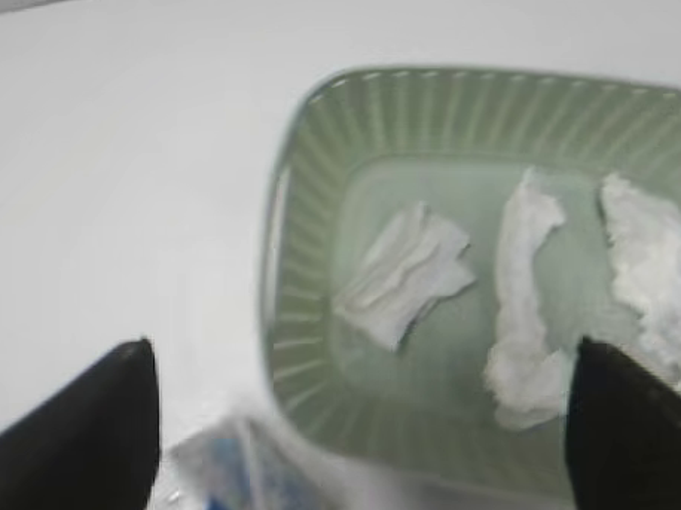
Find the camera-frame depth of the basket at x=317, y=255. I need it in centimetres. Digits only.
33.9

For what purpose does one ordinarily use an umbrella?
An umbrella is ordinarily used to shelter a person from rain or strong sunlight.

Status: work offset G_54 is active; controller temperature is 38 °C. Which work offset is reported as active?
The active work offset is G_54.

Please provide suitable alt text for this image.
Crumpled white tissue-like pieces lie in a pale green ribbed container on a white surface, with dark gripper fingertips in the foreground.

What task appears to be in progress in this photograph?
The gripper appears to be handling or sorting crumpled white tissue-like pieces in a green container.

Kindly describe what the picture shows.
The picture shows a pale green container with ribbed sides holding crumpled white pieces, two dark gripper tips at the lower edges, and a blurred blue and white item at the bottom.

